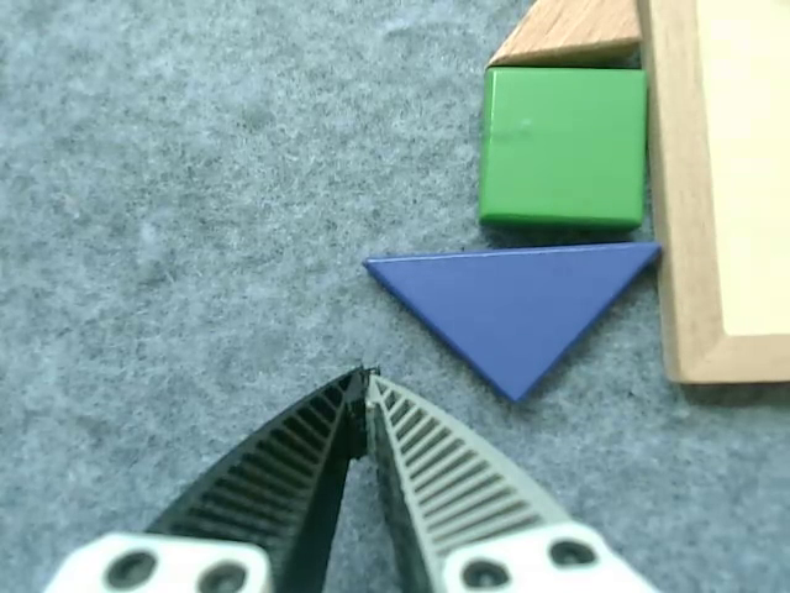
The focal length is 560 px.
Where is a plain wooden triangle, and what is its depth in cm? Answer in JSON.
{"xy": [574, 35], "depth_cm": 11.9}
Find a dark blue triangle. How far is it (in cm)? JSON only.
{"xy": [519, 315], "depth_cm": 11.6}
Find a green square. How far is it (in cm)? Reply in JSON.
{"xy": [564, 147], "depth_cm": 11.7}
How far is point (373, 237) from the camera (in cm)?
13.0
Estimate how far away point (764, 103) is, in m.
0.120
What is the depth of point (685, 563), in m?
0.119
